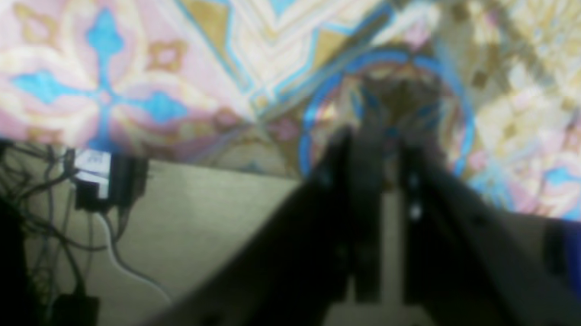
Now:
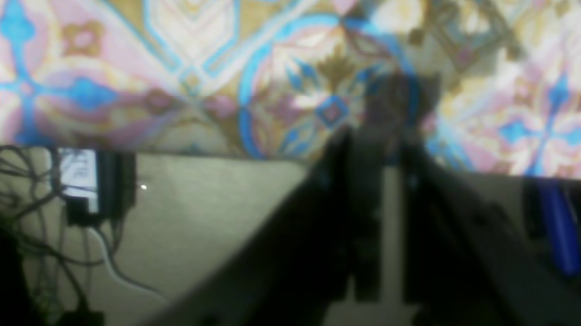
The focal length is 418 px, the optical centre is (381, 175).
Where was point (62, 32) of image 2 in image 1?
[149, 48]
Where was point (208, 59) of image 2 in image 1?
[279, 84]
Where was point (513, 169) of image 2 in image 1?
[552, 212]
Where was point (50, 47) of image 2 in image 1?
[135, 61]
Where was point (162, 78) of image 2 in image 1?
[234, 98]
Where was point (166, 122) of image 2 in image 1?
[230, 139]
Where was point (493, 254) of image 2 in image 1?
on the gripper
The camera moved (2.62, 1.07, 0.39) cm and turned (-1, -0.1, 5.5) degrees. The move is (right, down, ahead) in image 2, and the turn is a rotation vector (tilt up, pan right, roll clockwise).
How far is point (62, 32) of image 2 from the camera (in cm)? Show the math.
In image 1: (149, 48)
Lens distortion: small
Corrected for the turn = (149, 48) rotated by (1, 0.1, -5.5) degrees = (137, 63)
Disparity in x = 137 − 62 = 75 px
Pixels from centre = 137 − 381 = -244 px
Depth = (focal length × move right − pixels from centre × move ahead) ÷ disparity = (418 × 2.62 − (-244) × 0.39) ÷ 75 = (1095.16 − (-95.16)) ÷ 75 = 1190.32 ÷ 75 = 15.9 cm
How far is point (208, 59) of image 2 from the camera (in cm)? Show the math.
In image 1: (279, 84)
Lens distortion: small
Corrected for the turn = (279, 84) rotated by (1, 0.1, -5.5) degrees = (271, 87)
Disparity in x = 271 − 208 = 63 px
Pixels from centre = 271 − 381 = -110 px
Depth = (focal length × move right − pixels from centre × move ahead) ÷ disparity = (418 × 2.62 − (-110) × 0.39) ÷ 63 = (1095.16 − (-42.9)) ÷ 63 = 1138.06 ÷ 63 = 18.1 cm
